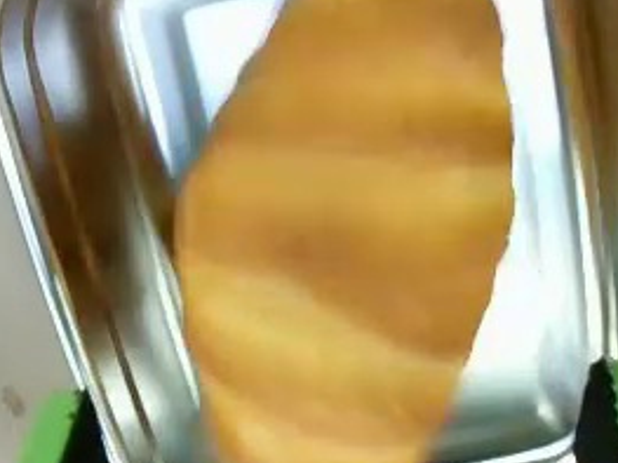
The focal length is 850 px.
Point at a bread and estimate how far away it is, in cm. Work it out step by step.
Location: (346, 205)
Endpoints: (195, 165), (492, 276)
Span in the image = sqrt((492 - 195)**2 + (276 - 165)**2) = 317 px
True span ~ 6.4 cm
Depth = focal length * true span / span in the image = 850 * 6.4 / 317 = 17.2 cm
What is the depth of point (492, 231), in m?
0.167
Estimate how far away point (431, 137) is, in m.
0.160
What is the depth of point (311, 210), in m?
0.163
